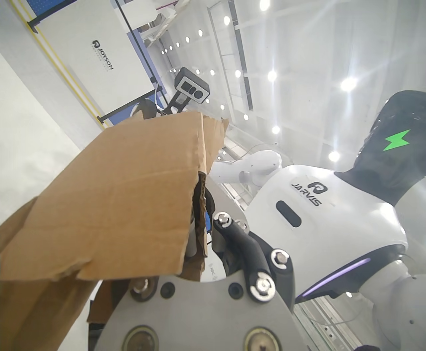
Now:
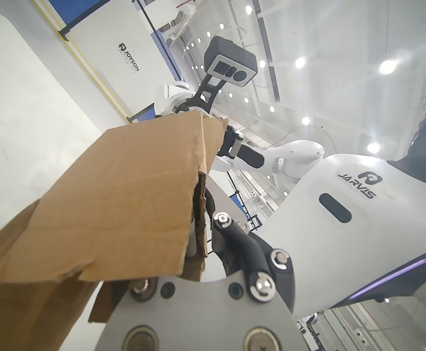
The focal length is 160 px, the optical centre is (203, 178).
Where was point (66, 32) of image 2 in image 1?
[36, 23]
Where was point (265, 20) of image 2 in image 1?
[242, 33]
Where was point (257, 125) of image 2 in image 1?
[232, 132]
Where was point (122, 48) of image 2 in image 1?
[96, 45]
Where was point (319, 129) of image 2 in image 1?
[287, 139]
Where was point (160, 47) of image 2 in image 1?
[137, 47]
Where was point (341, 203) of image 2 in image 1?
[293, 210]
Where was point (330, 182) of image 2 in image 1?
[285, 191]
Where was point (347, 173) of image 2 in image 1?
[299, 183]
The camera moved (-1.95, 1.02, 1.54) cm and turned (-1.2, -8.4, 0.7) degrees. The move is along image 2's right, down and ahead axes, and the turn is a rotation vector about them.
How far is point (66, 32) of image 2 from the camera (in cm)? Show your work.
In image 1: (36, 23)
Lens distortion: too large to triangulate
Estimated depth ≈ 194.3 cm
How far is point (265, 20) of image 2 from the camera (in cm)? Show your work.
In image 1: (242, 33)
Lens distortion: too large to triangulate
Estimated depth ≈ 406.8 cm
